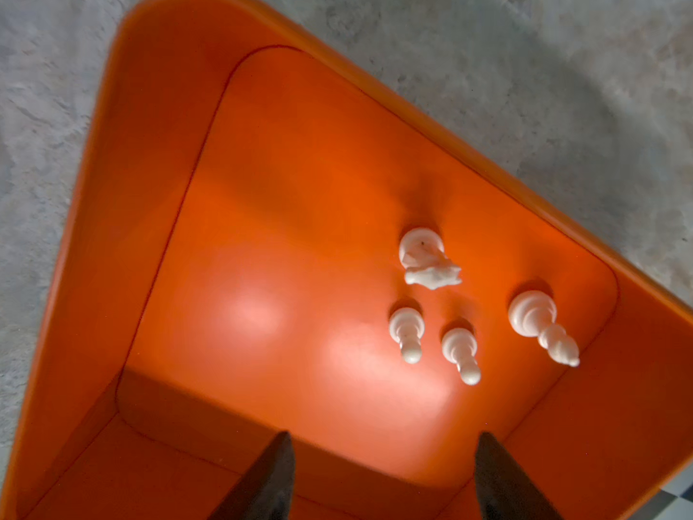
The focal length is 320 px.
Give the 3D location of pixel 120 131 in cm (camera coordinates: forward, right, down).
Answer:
(7.7, -4.9, -2.6)

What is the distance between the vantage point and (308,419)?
16.6cm

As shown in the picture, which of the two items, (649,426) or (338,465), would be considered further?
(338,465)

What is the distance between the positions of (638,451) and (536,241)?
78mm

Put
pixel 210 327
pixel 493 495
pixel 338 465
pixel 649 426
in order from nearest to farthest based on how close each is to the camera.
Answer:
1. pixel 493 495
2. pixel 649 426
3. pixel 210 327
4. pixel 338 465

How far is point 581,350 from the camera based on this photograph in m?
0.142

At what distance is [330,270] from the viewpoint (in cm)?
13.8

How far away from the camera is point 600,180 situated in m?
0.120

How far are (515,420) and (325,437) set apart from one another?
0.098 meters

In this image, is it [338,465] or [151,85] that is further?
[338,465]

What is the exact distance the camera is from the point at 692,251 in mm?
126

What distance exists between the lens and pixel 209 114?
11.9cm

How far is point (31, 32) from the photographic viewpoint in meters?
0.120

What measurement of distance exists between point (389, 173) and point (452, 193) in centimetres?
2.6

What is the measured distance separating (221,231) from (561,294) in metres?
0.146

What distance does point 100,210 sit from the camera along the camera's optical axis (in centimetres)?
8.5

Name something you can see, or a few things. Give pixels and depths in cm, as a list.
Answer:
- white knight (424,259): 11.2 cm
- orange tray (167,174): 11.1 cm
- bishop (540,324): 12.4 cm

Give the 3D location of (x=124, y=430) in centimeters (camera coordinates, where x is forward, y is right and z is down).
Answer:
(17.2, -10.8, 7.8)
